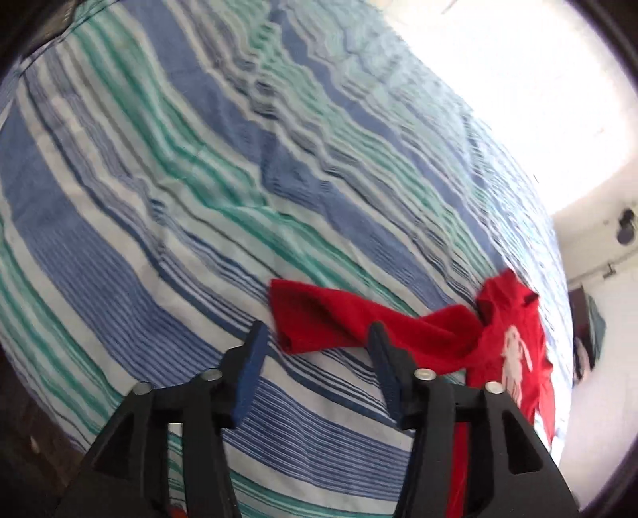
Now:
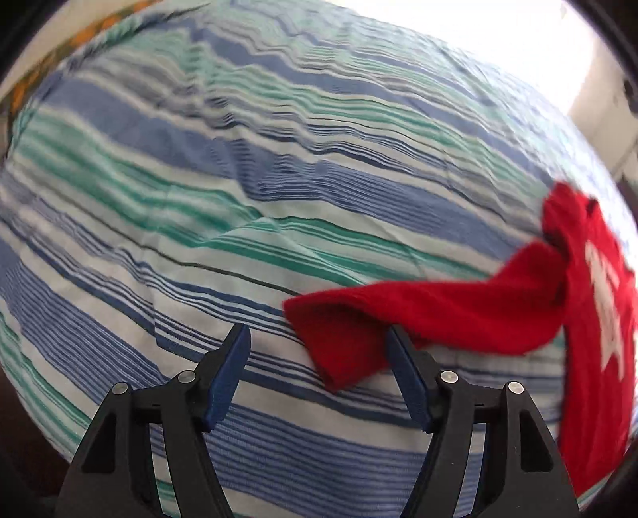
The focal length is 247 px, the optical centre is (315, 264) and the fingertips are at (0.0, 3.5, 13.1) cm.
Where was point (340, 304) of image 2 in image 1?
[310, 296]
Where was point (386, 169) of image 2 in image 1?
[372, 208]
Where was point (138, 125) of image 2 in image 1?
[193, 74]
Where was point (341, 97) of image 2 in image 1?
[361, 131]
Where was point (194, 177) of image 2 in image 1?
[225, 147]
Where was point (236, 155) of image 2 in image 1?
[264, 146]
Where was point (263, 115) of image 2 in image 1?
[297, 121]
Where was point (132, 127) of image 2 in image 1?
[188, 74]
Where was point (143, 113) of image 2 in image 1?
[201, 65]
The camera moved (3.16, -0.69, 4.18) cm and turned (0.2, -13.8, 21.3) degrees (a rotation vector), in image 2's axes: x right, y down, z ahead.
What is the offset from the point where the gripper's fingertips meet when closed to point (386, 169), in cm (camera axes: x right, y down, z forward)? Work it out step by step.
Match in image 1: (372, 208)
Lens distortion: too large to triangulate
Depth by eye ≈ 19.9 cm
Right of the camera ≈ 6.3 cm
Down from the camera ≈ -8.3 cm
Offset = (right, down, depth) − fingertips = (6.3, -8.3, 19.9) − (0.0, 3.5, 13.1) = (6.3, -11.8, 6.8) cm
Is that point where the fingertips would close? no
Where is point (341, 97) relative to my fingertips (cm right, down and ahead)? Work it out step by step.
Match in image 1: (361, 131)
Lens distortion: too large to triangulate
Depth by eye ≈ 25.1 cm
Right of the camera ≈ 3.1 cm
Down from the camera ≈ -20.3 cm
Offset = (right, down, depth) − fingertips = (3.1, -20.3, 25.1) − (0.0, 3.5, 13.1) = (3.1, -23.8, 12.0) cm
Is that point where the fingertips would close? no
